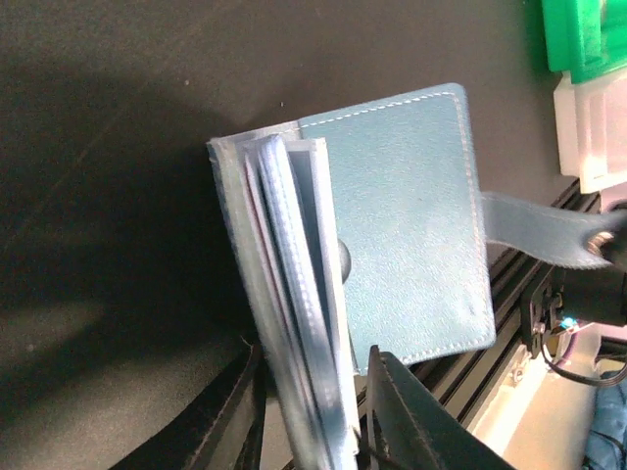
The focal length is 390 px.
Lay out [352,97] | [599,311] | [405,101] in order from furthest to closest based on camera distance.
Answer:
[599,311], [352,97], [405,101]

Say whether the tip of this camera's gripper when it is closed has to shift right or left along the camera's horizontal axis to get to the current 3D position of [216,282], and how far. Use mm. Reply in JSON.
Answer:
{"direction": "left", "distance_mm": 34}

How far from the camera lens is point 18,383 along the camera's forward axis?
0.092 meters

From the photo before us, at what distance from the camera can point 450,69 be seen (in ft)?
0.779

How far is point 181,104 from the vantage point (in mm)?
117

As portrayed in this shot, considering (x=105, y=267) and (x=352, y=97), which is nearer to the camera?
(x=105, y=267)

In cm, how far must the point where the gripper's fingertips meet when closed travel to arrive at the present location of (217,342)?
4.9

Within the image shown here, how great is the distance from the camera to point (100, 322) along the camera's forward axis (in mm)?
104

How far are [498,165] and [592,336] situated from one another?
49.2cm

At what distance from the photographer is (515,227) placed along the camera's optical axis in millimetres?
133

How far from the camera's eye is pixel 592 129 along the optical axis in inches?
14.86

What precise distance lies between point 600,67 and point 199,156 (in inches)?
15.45

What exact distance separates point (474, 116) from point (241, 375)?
255mm

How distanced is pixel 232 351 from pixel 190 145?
71mm

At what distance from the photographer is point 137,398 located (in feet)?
0.368

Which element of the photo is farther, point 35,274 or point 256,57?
point 256,57

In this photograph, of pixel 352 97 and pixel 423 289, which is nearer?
pixel 423 289

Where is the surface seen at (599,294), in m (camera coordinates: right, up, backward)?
(0.277, -0.055, -0.370)

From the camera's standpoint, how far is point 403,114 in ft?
0.425

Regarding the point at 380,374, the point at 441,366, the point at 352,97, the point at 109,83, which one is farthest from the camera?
the point at 441,366

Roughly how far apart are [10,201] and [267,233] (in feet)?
0.204

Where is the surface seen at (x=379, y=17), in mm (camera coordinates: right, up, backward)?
(32, 107, -184)

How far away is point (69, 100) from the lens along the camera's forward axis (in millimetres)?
96

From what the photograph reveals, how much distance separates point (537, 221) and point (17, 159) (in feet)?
0.489

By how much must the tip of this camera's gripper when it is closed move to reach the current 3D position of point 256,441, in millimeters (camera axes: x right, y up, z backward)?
(-13, -10, 14)

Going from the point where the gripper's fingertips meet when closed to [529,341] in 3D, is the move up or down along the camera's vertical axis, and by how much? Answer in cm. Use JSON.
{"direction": "down", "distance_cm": 6.3}

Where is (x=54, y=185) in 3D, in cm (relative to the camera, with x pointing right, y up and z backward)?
(-6.5, 1.3, -9.5)
